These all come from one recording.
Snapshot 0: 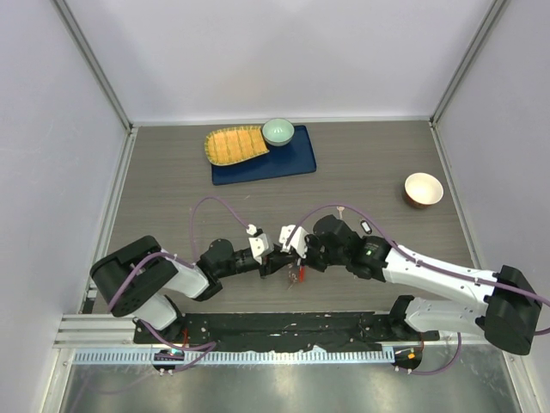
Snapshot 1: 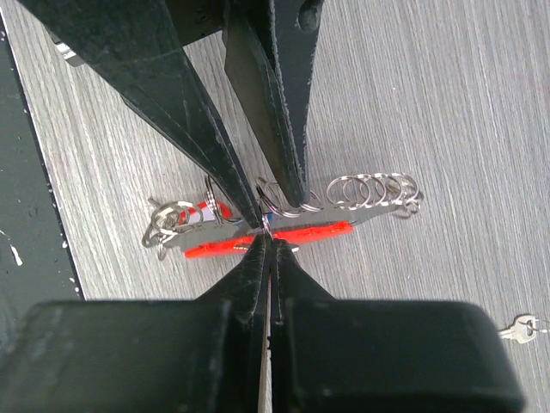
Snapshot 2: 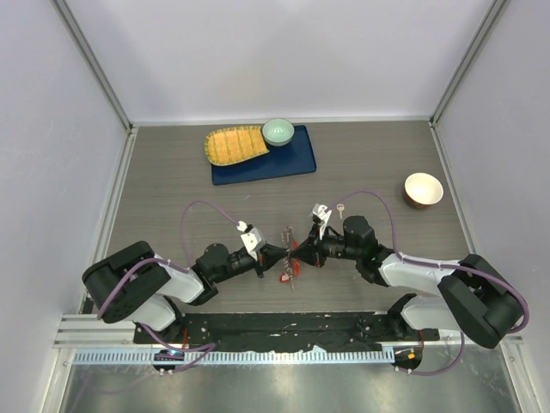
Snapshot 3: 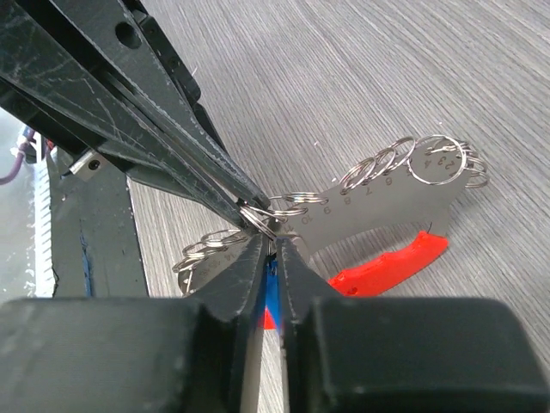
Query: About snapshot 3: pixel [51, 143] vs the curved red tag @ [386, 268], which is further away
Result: pixel [51, 143]
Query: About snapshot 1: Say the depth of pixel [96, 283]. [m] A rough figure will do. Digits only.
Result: 0.22
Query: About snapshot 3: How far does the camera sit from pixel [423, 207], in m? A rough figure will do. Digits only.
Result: 0.16
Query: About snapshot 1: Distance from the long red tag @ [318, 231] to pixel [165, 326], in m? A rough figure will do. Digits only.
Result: 0.20
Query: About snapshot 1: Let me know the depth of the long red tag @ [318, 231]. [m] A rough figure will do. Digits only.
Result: 0.23
